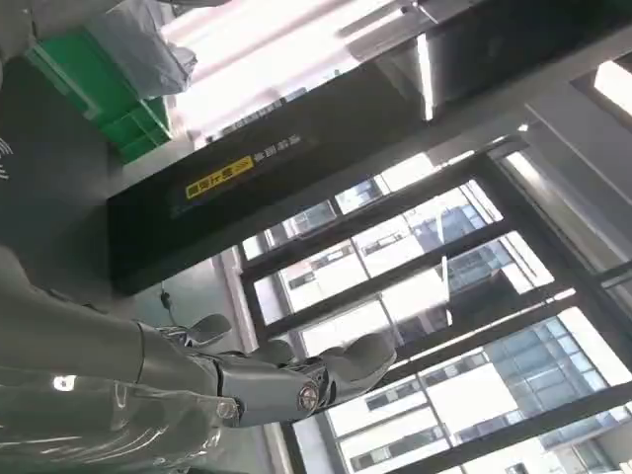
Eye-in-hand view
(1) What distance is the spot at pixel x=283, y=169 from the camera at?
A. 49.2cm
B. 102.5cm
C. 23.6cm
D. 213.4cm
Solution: A.
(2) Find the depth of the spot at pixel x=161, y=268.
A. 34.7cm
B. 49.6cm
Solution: B.
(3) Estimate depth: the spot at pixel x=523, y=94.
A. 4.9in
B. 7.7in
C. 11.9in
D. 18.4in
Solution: D.
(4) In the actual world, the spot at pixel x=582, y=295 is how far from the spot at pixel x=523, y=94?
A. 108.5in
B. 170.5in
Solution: A.
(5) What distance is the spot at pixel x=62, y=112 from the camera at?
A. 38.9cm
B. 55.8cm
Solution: B.
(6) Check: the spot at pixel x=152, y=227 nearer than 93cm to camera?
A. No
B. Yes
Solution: B.
